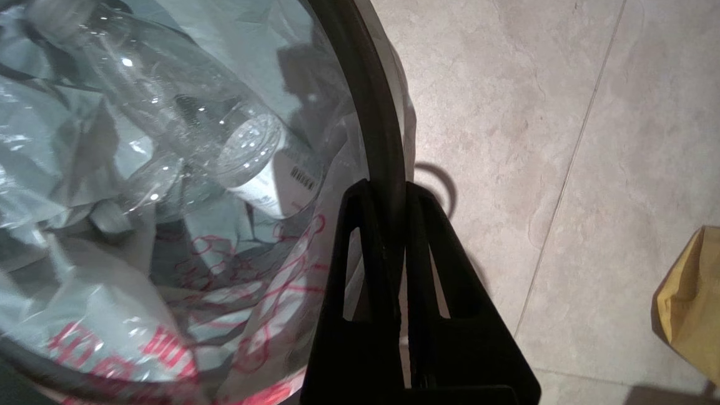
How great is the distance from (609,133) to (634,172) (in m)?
0.06

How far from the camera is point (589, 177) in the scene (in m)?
0.47

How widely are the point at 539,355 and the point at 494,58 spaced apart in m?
0.37

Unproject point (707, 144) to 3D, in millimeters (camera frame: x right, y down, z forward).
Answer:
(397, -66, 459)

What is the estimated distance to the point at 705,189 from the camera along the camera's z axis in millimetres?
471

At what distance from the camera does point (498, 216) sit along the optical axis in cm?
47.6

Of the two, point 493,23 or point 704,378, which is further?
point 704,378

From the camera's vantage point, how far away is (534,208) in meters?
0.47

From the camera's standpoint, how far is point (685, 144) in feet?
1.51

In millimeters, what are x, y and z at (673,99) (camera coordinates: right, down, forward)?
(349, -115, 448)

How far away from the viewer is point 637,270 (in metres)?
0.49

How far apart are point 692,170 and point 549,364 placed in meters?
0.29

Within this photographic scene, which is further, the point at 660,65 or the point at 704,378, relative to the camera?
the point at 704,378

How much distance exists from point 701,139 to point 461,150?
0.28 meters

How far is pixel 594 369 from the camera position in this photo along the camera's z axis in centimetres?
52.1

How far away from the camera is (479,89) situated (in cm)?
44.3
